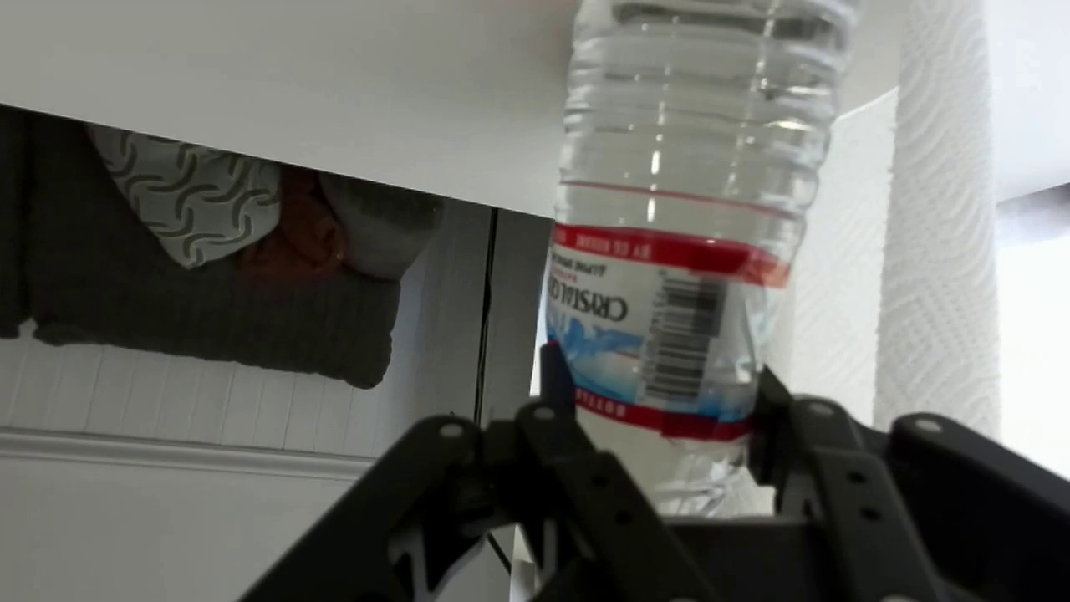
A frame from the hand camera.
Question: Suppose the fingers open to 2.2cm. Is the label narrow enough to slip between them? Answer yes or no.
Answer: no

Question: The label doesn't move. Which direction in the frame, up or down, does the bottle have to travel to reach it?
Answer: down

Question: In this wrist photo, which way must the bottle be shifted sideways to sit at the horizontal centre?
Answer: left

